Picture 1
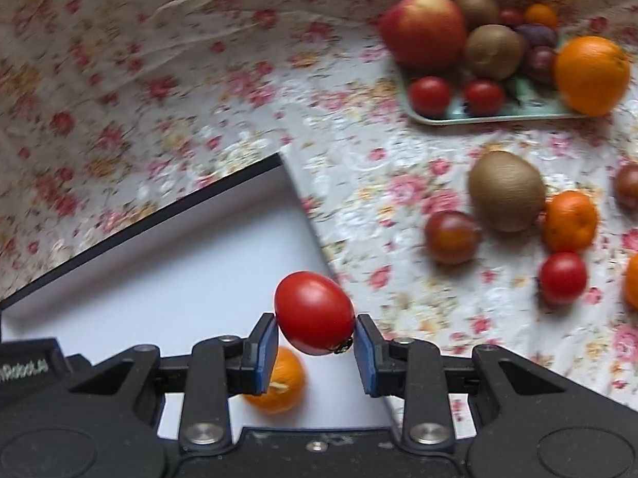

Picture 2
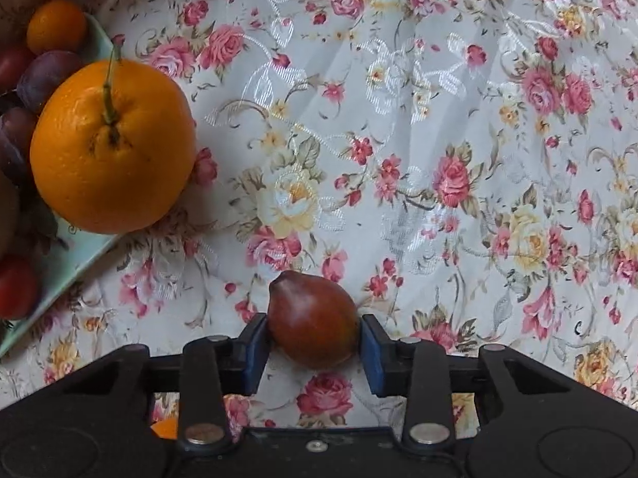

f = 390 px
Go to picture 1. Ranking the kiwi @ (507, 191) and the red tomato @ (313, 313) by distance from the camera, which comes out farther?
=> The kiwi, by depth.
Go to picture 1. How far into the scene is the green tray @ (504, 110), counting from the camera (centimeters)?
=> About 28.0 cm from the camera.
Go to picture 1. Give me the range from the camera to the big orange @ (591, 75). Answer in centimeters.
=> Depth: 21.2 cm.
